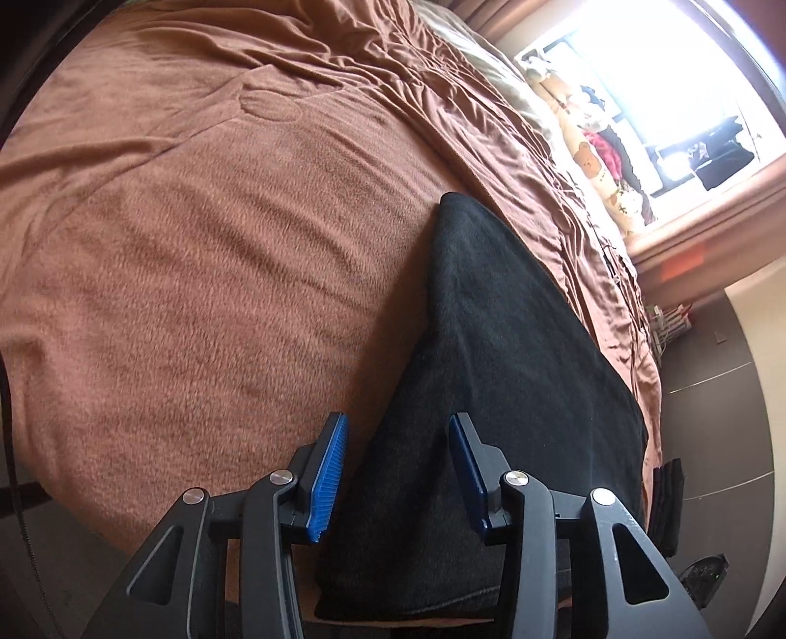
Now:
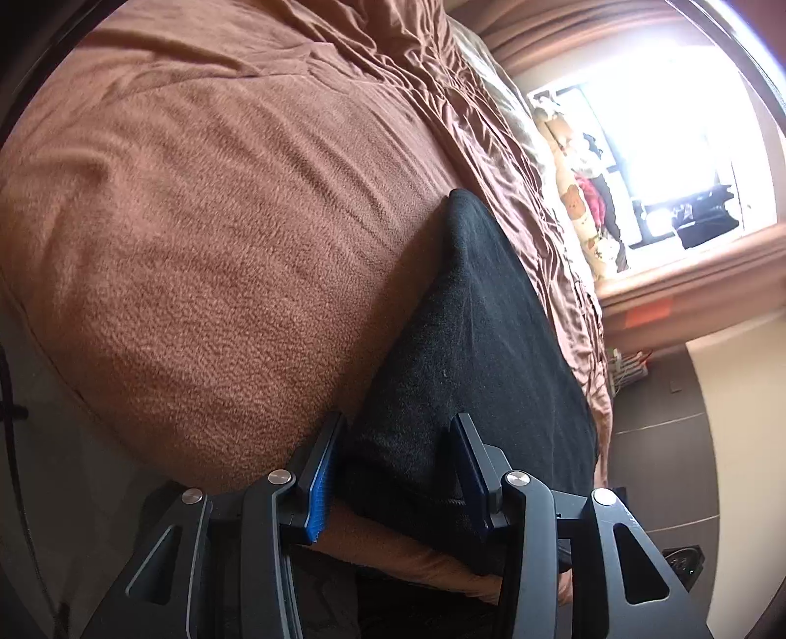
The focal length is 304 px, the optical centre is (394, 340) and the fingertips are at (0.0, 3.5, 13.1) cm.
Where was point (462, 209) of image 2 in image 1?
[451, 227]
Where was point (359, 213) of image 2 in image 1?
[320, 276]
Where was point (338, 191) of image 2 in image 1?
[289, 259]
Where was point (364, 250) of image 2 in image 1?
[329, 327]
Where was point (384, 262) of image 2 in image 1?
[358, 331]
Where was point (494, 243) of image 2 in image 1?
[499, 249]
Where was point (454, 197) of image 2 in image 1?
[443, 209]
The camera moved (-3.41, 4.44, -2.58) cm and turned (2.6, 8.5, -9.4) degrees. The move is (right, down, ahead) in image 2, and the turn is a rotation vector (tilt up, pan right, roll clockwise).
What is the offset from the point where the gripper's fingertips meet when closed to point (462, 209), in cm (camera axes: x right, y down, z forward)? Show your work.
In image 1: (451, 227)
Lens distortion: too large to triangulate
Estimated depth ≈ 24.3 cm
Right of the camera ≈ 5.9 cm
Down from the camera ≈ -11.4 cm
From the fingertips = (right, down, depth) − fingertips = (5.9, -11.4, 24.3) − (0.0, 3.5, 13.1) = (5.9, -14.9, 11.2) cm
Between the fingers? no
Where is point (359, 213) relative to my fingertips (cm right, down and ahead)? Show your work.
In image 1: (320, 276)
Lens distortion: small
With the camera's turn undone = (320, 276) rotated by (-2.6, -8.5, 9.4) degrees = (282, 272)
Disparity in x = 282 − 359 = -77 px
Pixels from centre = 282 − 394 = -112 px
Depth = (focal length × move right − pixels from centre × move ahead) / disparity = (304 × (-3.41) − (-112) × (-2.58)) / (-77) = (-1036.64 − 288.96) / (-77) = -1325.6 / (-77) = 17.2 cm
Right of the camera ≈ -2.1 cm
Down from the camera ≈ -7.8 cm
From the fingertips = (right, down, depth) − fingertips = (-2.1, -7.8, 17.2) − (0.0, 3.5, 13.1) = (-2.1, -11.3, 4.1) cm
Between the fingers? no
